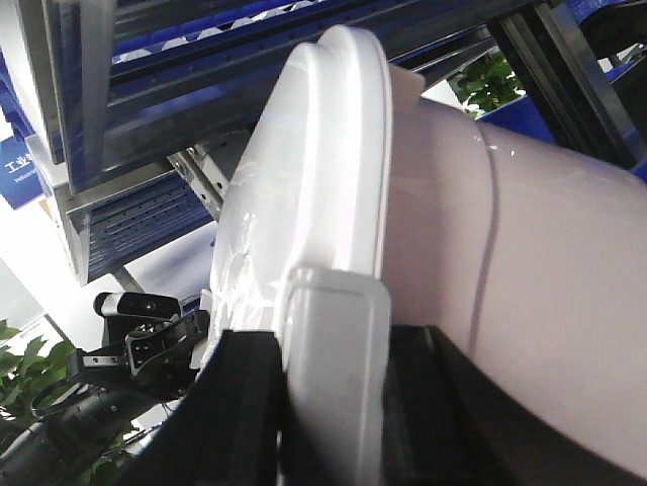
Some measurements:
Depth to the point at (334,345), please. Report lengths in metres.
Depth: 0.090 meters.
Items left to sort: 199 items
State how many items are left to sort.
199 items
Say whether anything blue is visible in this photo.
Yes, there is blue.
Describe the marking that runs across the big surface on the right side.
A dark, seam-like line
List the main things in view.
A large pale pink and white object, black gripper fingers, a black robot arm, blue racks or bins, and green leaves.
